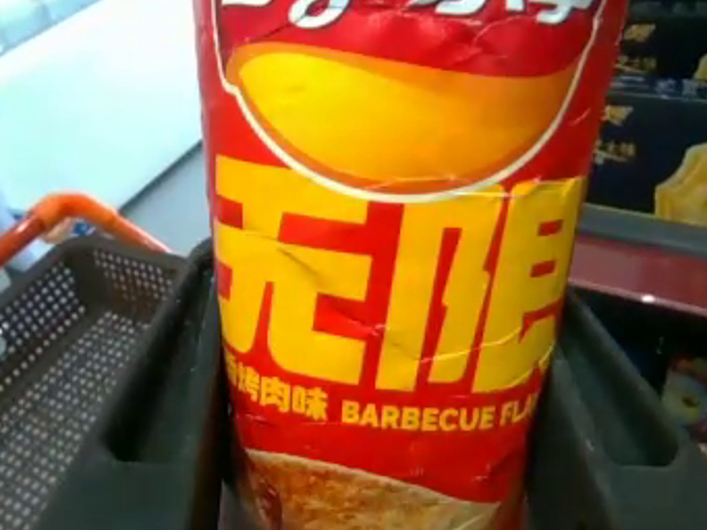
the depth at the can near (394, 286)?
0.2 ft.
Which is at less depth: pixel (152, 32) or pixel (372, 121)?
Pixel (372, 121).
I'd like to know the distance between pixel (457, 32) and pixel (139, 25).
7.7 ft.
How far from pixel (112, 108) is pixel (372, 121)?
7.4 ft.
